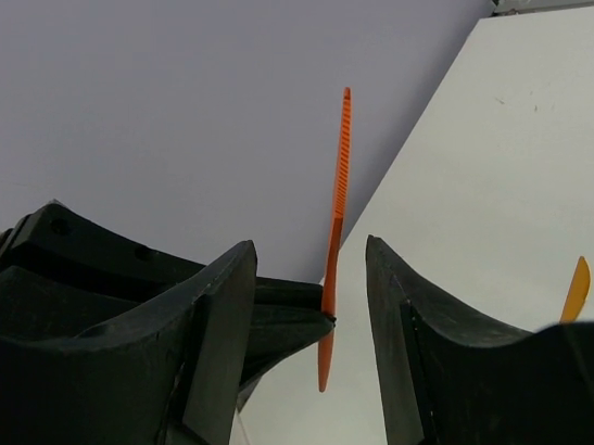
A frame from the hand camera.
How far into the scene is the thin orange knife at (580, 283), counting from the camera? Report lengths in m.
0.352m.
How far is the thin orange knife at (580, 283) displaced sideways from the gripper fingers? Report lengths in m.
0.216m to the right.
